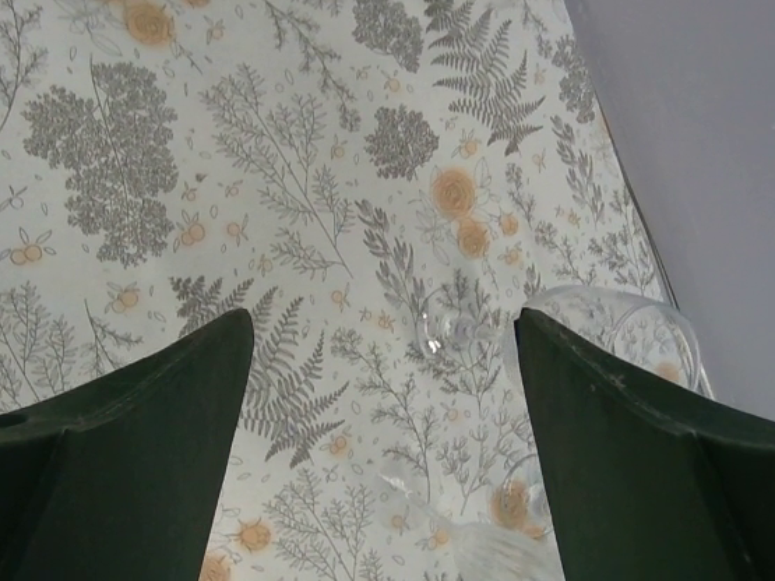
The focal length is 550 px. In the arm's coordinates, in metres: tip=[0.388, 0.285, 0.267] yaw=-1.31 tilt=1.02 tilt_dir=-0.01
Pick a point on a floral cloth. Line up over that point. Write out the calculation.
Floral cloth: pixel (324, 147)
Where the gripper would land: (243, 309)
Error right in the image ≈ 0.055 m
Error up in the image ≈ 0.120 m
Image right, in the arm's axes = (cos(yaw), sin(yaw)) = (cos(-1.31), sin(-1.31)) = (0.258, -0.966)
Image up, in the arm's axes = (-sin(yaw), cos(yaw)) = (0.966, 0.258)
Move = error right × image right + error up × image up = 0.055 × (0.258, -0.966) + 0.120 × (0.966, 0.258) = (0.130, -0.022) m
Target = tip + move = (0.388, 0.285) + (0.130, -0.022) = (0.518, 0.263) m
Distance to move = √(0.130² + (-0.022)²) = 0.132 m
Lined up before moving (within 0.02 m)? 0.132 ≥ 0.02, so no
